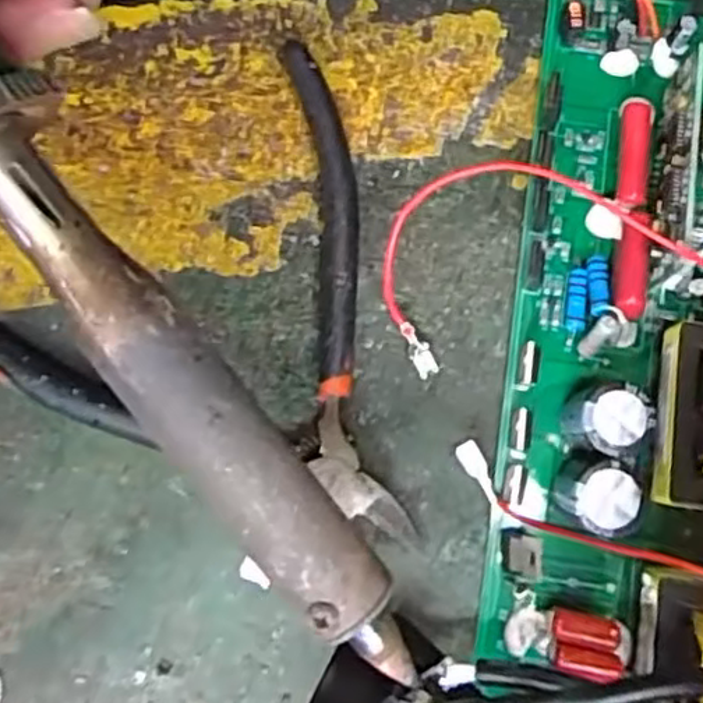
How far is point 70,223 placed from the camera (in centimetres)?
16.5

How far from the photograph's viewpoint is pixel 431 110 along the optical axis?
24.4 cm

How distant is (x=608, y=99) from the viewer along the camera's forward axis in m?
0.236

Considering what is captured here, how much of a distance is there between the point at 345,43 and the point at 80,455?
0.456 feet

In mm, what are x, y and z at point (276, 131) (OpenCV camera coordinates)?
(-22, -65, 247)

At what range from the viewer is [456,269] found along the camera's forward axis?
0.239 m

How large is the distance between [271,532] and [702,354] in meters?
0.109

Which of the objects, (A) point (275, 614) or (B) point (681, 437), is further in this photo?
(A) point (275, 614)

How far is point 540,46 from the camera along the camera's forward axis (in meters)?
0.242

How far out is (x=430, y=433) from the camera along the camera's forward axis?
235 millimetres

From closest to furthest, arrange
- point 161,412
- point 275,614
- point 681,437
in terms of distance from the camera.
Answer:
point 161,412 → point 681,437 → point 275,614

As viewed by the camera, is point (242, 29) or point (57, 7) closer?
point (57, 7)

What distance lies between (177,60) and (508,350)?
0.130 meters

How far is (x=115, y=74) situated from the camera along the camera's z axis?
250 mm

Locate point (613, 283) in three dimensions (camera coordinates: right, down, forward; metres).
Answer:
(0.069, -0.018, 0.217)

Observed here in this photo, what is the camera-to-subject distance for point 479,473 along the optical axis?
0.736ft

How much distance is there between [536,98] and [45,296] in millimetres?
152

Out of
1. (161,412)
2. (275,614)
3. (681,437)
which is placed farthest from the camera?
(275,614)

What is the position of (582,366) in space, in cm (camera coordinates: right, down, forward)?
(6.3, 0.4, 22.9)

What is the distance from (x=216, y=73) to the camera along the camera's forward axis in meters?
0.249

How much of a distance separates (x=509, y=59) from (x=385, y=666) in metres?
0.168

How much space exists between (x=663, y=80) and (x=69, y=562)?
211 millimetres

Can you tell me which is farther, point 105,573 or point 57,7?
point 105,573
